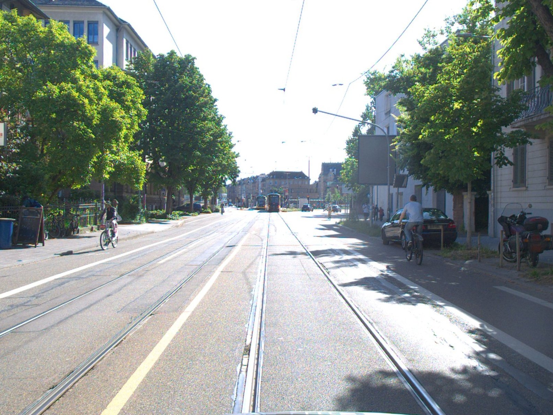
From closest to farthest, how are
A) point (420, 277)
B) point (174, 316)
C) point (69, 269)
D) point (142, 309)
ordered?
point (174, 316), point (142, 309), point (420, 277), point (69, 269)

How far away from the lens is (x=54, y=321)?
24.2 feet

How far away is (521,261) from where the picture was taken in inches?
559

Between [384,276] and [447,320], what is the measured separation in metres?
4.39

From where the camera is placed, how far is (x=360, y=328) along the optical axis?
22.7 feet

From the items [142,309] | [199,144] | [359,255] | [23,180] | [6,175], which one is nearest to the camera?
[142,309]

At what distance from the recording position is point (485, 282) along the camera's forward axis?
11.1 meters

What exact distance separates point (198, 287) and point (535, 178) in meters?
16.4

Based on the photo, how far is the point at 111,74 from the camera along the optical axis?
29.2m

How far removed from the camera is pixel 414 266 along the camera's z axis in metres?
13.7

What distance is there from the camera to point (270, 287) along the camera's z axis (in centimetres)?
1017

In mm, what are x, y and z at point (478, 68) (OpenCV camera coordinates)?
(6109, -4010, 16735)

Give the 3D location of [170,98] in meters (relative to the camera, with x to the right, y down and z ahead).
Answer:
(-9.59, -9.40, 50.84)

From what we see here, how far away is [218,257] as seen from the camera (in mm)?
15827

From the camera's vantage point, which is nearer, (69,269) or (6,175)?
(69,269)

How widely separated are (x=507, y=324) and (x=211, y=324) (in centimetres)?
382

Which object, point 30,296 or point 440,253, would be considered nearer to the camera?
point 30,296

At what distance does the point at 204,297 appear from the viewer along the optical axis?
29.6 ft

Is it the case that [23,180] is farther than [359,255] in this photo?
Yes

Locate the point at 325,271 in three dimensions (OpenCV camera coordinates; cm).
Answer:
(111, 139, 1268)

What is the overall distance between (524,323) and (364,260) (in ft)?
25.4

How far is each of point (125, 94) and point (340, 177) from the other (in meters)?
18.9

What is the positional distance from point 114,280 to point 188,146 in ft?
139
